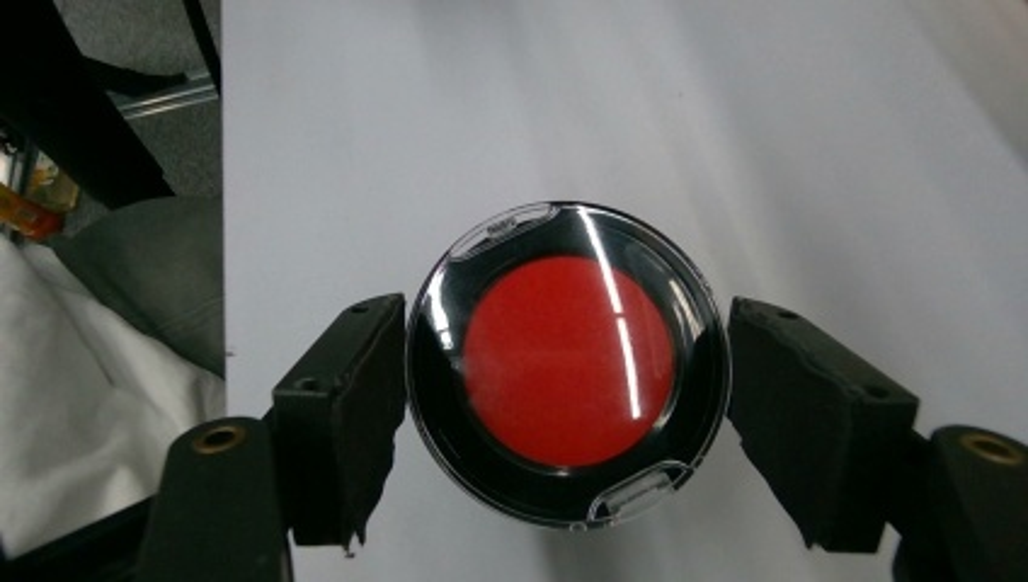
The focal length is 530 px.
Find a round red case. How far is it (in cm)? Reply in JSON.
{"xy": [566, 364], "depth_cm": 8.7}
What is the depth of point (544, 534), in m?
0.144
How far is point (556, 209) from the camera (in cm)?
9.1
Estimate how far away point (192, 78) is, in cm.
102.1
